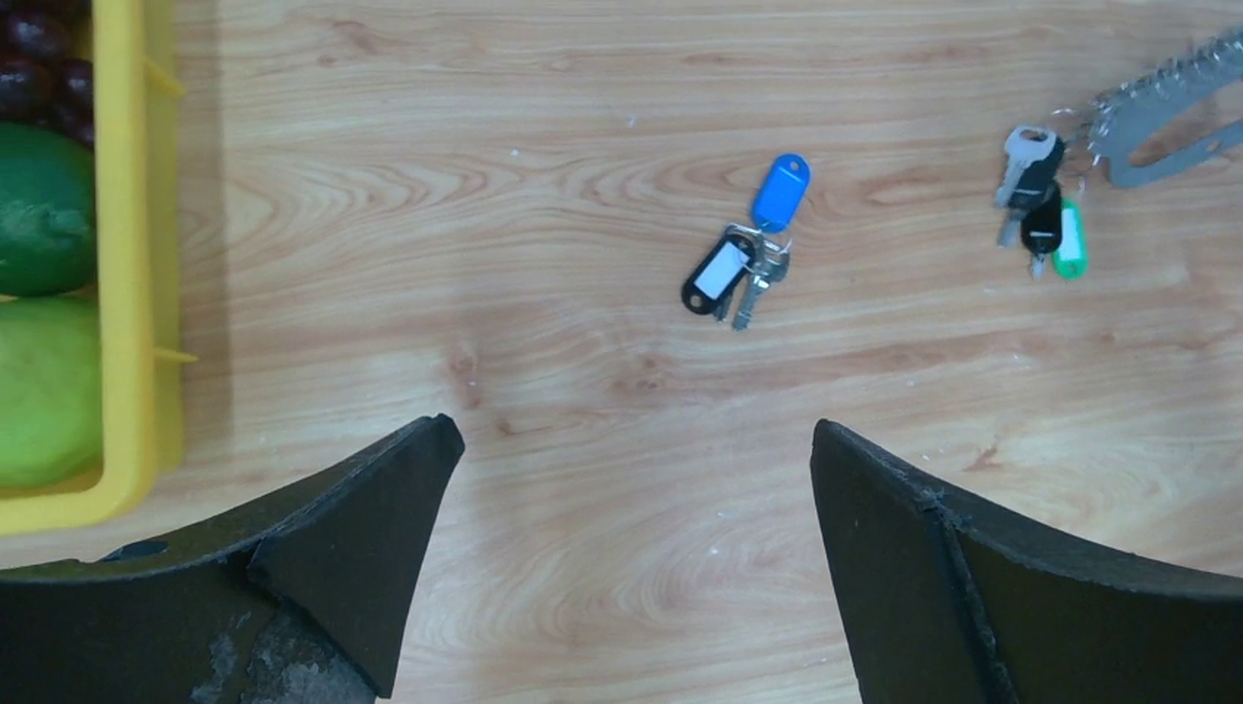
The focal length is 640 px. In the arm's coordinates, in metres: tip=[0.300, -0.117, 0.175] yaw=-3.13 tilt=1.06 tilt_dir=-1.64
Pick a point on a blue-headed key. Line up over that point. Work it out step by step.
Blue-headed key: pixel (787, 179)
Spot straight below the gripper: (577, 447)
Offset right in the picture ≈ 0.109 m
Offset up in the picture ≈ 0.145 m
Picture right, in the arm's axes = (cos(yaw), sin(yaw)) = (cos(-3.13), sin(-3.13)) = (-1.000, -0.012)
Picture up, in the arm's axes = (-sin(yaw), cos(yaw)) = (0.012, -1.000)
Move = offset right · picture right + offset up · picture up = 0.109 · (-1.000, -0.012) + 0.145 · (0.012, -1.000) = (-0.107, -0.146) m
Goal = tip + move = (0.300, -0.117) + (-0.107, -0.146) = (0.193, -0.263) m
Length of the move = √((-0.107)² + (-0.146)²) = 0.181 m
Lined up before the move (within 0.02 m)? 0.181 ≥ 0.02, so no
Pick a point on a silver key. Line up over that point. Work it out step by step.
Silver key: pixel (770, 267)
Spot straight below the gripper: (577, 447)
Offset right in the picture ≈ 0.100 m
Offset up in the picture ≈ 0.096 m
Picture right, in the arm's axes = (cos(yaw), sin(yaw)) = (cos(-3.13), sin(-3.13)) = (-1.000, -0.012)
Picture up, in the arm's axes = (-sin(yaw), cos(yaw)) = (0.012, -1.000)
Move = offset right · picture right + offset up · picture up = 0.100 · (-1.000, -0.012) + 0.096 · (0.012, -1.000) = (-0.099, -0.097) m
Goal = tip + move = (0.300, -0.117) + (-0.099, -0.097) = (0.201, -0.214) m
Length of the move = √((-0.099)² + (-0.097)²) = 0.139 m
Lined up before the move (within 0.02 m)? 0.139 ≥ 0.02, so no
